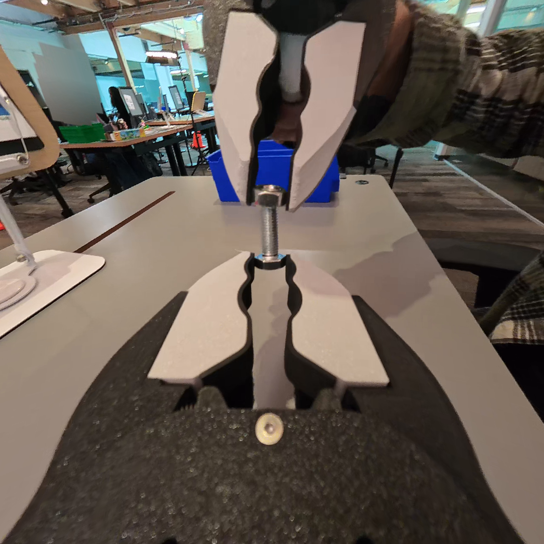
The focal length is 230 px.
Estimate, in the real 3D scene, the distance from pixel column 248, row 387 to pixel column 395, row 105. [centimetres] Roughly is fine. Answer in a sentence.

Pixel column 395, row 105 lies at a distance from pixel column 248, row 387 of about 27 cm.

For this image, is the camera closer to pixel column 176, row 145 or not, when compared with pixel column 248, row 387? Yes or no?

No

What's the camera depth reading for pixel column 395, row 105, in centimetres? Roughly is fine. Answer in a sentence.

The distance from the camera to pixel column 395, row 105 is 19 cm.

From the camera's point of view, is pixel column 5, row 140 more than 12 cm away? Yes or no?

Yes

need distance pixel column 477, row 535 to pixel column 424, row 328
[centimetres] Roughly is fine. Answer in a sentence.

A string stretched from pixel column 477, row 535 to pixel column 424, row 328 would measure 24 cm.

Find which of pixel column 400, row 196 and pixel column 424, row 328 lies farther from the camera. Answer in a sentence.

Of pixel column 400, row 196 and pixel column 424, row 328, the camera is farther from pixel column 400, row 196.

